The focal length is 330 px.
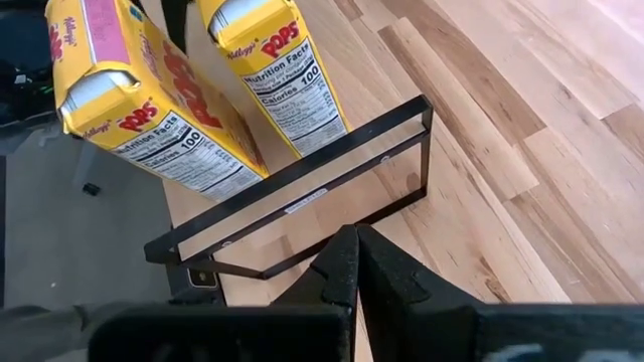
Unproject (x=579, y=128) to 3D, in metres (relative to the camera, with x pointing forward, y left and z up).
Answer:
(0.342, -0.265, 0.057)

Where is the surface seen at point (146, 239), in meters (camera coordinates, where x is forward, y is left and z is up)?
(1.447, 0.812, -0.257)

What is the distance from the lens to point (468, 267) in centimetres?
32.4

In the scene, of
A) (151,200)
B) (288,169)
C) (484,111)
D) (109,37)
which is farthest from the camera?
(151,200)

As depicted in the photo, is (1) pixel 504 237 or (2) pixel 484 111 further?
(2) pixel 484 111

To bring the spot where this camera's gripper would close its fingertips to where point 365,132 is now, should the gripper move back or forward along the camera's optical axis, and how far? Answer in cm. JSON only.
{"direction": "forward", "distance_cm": 9.0}

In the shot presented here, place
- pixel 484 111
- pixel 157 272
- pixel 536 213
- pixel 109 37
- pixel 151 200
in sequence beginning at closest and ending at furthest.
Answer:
pixel 109 37
pixel 536 213
pixel 484 111
pixel 157 272
pixel 151 200

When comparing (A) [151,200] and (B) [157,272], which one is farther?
(A) [151,200]

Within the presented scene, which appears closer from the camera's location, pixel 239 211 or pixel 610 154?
pixel 239 211

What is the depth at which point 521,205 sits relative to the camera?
0.33 m

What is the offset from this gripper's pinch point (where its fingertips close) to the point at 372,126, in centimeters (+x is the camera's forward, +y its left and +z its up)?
(9.0, -1.7, 5.3)

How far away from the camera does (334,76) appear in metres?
0.26

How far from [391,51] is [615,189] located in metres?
0.29

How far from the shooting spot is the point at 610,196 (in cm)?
31.3

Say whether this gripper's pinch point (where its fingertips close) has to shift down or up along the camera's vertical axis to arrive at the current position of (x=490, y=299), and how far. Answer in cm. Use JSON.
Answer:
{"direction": "down", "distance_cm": 9.3}

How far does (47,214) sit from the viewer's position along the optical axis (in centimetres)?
165.8

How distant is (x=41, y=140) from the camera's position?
1870mm

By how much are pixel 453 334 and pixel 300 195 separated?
18.6 centimetres

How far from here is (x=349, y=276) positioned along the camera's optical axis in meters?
0.07

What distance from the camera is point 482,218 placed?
13.23 inches

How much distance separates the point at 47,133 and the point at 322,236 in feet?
7.36

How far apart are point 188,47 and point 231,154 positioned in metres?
0.19

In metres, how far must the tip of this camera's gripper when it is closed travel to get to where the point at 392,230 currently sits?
0.26

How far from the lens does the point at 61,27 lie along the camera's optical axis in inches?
5.70

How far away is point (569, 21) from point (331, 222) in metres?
0.37

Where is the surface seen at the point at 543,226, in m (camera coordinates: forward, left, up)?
(0.319, -0.212, -0.044)

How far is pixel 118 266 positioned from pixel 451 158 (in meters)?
1.57
